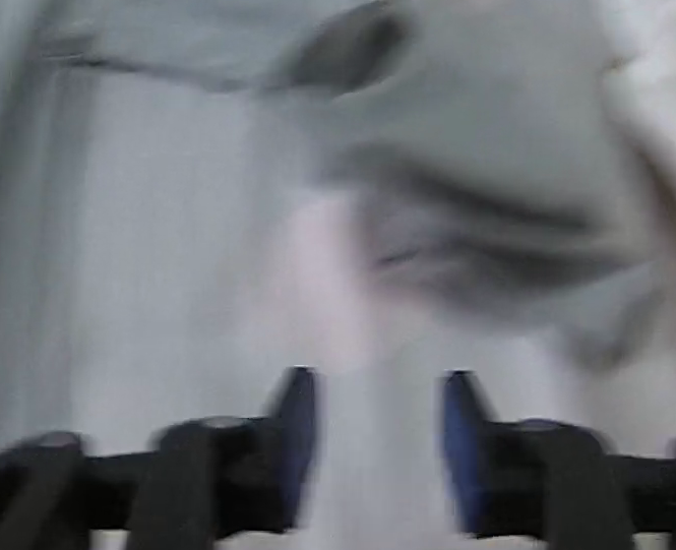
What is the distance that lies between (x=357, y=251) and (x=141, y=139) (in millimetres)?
122

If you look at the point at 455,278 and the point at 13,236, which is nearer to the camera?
the point at 455,278

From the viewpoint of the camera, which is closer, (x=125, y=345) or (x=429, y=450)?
(x=429, y=450)

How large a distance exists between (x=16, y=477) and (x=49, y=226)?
10.42 inches

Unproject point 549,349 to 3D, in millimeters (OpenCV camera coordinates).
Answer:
(75, 27, 266)

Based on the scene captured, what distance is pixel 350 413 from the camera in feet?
0.89

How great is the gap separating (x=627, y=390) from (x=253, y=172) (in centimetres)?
17.7

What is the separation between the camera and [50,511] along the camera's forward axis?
0.08 meters

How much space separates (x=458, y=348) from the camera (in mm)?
273

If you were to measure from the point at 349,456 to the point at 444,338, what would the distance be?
0.06 m

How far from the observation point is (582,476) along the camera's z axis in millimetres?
85

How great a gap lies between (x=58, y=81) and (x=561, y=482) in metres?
0.36

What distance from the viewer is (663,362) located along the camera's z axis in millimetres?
255

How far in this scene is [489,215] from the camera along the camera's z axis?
24.1cm

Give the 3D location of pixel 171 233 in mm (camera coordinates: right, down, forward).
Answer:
(-71, -17, 318)

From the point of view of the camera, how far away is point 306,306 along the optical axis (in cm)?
29.3

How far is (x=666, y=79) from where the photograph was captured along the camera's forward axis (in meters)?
0.23

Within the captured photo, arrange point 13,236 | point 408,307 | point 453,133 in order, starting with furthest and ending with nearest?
point 13,236 → point 408,307 → point 453,133

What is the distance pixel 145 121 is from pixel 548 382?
21.8 centimetres

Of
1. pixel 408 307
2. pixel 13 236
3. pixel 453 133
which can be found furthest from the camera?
pixel 13 236

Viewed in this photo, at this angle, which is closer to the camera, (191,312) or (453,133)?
(453,133)

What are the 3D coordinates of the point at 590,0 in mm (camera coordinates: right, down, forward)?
(120, -130, 334)

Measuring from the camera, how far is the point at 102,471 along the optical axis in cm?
8.9
